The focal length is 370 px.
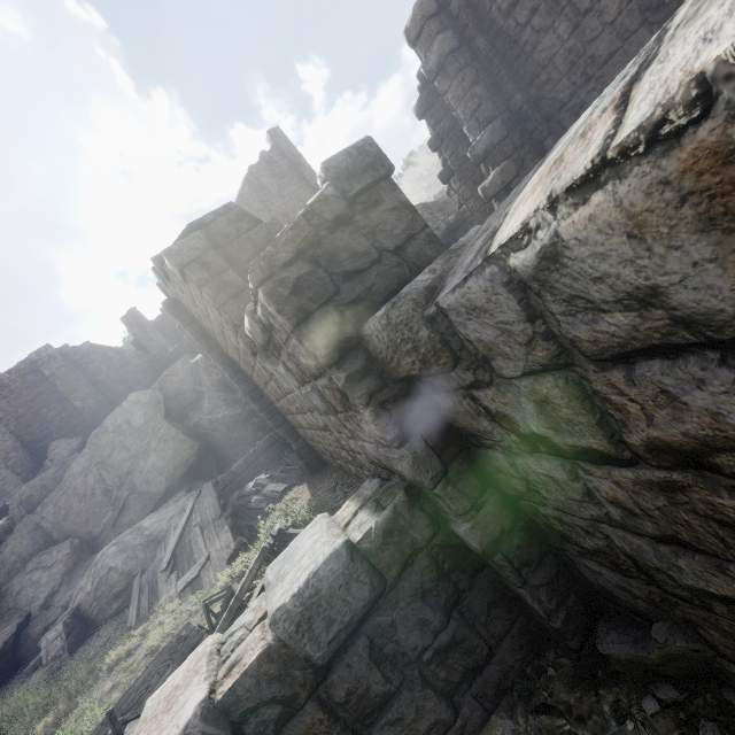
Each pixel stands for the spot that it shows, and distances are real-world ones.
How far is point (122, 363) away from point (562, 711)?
29.1m

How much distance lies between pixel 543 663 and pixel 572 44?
36.7 feet

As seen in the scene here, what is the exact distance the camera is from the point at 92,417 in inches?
929

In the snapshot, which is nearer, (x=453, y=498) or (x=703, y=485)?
(x=703, y=485)

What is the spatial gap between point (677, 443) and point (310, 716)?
8.55 feet

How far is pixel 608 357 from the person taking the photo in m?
1.13

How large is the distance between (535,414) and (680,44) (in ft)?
4.01

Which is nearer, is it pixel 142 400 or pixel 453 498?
pixel 453 498

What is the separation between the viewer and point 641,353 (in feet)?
3.39

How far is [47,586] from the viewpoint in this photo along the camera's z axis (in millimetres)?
16688

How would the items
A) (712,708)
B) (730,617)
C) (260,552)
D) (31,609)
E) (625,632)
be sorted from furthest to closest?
(31,609), (260,552), (625,632), (712,708), (730,617)

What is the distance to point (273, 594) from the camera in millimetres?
2500

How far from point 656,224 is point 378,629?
275 centimetres

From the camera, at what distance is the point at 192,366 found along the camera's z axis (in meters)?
20.5

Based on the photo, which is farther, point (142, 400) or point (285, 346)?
point (142, 400)

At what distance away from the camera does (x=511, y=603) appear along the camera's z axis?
2844 millimetres

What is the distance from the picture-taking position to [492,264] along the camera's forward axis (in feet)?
3.97

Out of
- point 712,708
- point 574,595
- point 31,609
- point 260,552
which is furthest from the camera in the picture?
point 31,609

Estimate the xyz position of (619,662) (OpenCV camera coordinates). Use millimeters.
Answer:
(1547, 1808, 2256)

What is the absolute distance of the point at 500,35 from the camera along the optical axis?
893cm

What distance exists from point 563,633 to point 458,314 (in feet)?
8.31

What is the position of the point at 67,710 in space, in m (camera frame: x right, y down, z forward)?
(-6.20, 7.07, 7.58)

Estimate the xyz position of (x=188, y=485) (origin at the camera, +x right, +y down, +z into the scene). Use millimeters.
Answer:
(-9073, 5981, 18672)
